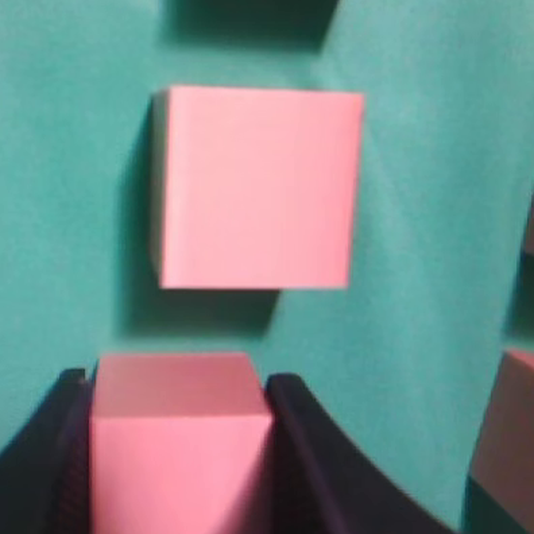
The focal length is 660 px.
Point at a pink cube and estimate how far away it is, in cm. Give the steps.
Position in the image: (178, 468)
Edges: (91, 463), (269, 463)
Size in the image = 269 - 91 = 178 px
Real size: about 2.8 cm
Depth = focal length * real size / size in the image = 660 * 2.8 / 178 = 10.4 cm
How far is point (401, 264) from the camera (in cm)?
13.6
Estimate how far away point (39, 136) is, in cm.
12.2
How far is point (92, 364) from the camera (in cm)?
13.2
